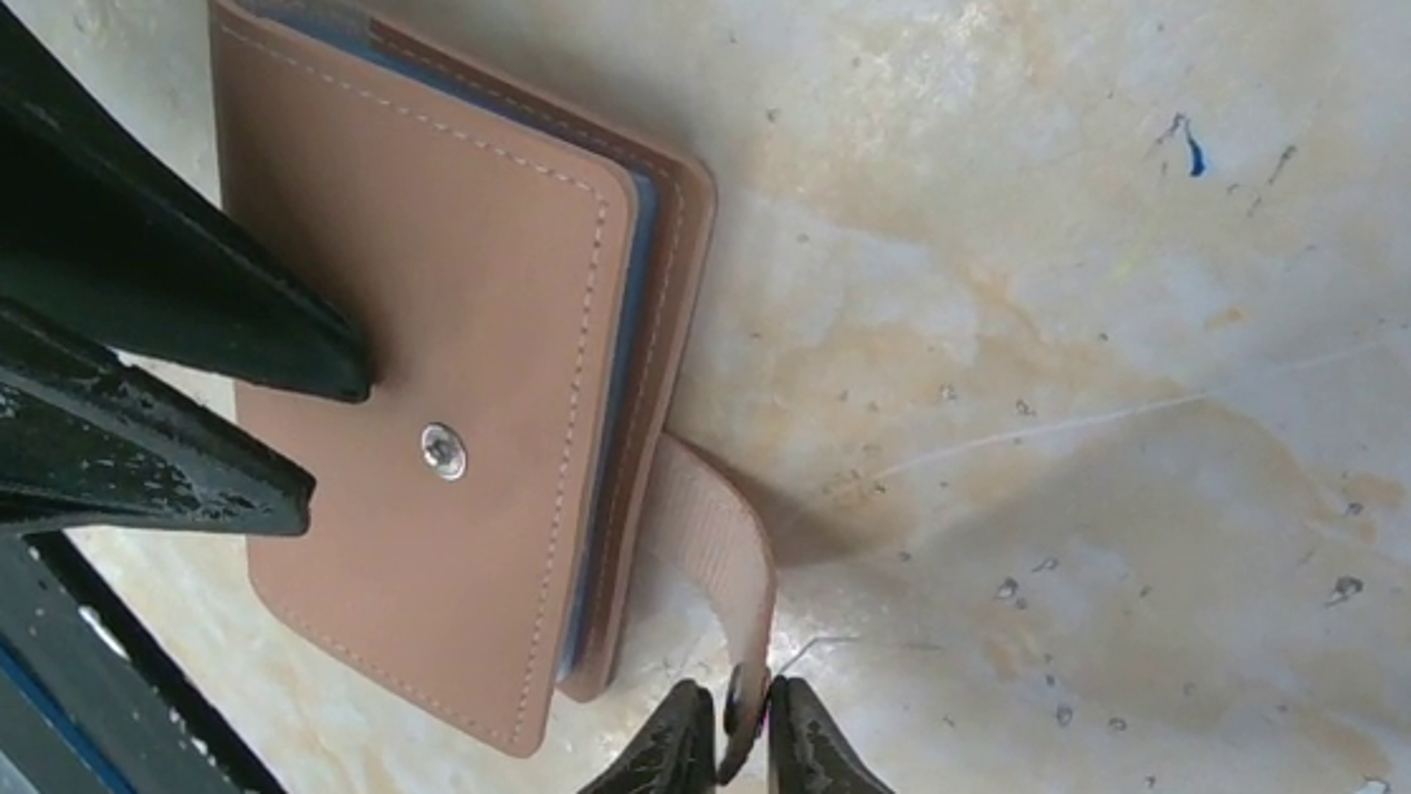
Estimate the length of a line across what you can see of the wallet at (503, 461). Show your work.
Physical span ≈ 10.7 cm
Endpoints: (476, 65), (524, 753)
Apparent span = √((524 − 476)² + (753 − 65)²) = 690 px
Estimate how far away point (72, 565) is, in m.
0.291
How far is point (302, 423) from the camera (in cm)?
17.5
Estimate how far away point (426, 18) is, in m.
0.152
